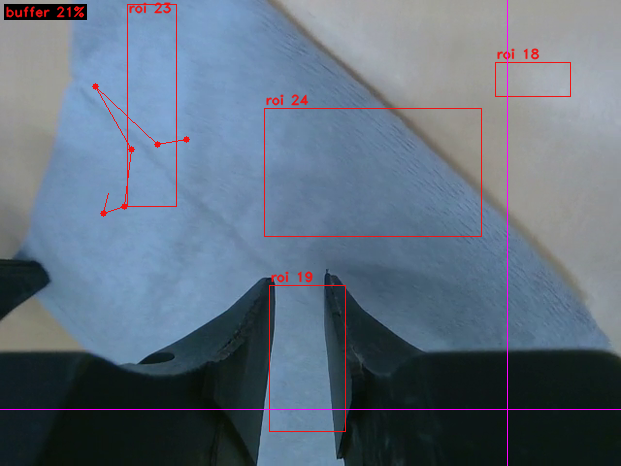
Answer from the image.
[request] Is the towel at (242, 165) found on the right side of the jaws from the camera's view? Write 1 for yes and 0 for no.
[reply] 0
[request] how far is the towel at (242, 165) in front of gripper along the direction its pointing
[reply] Around 0.054 m forward.
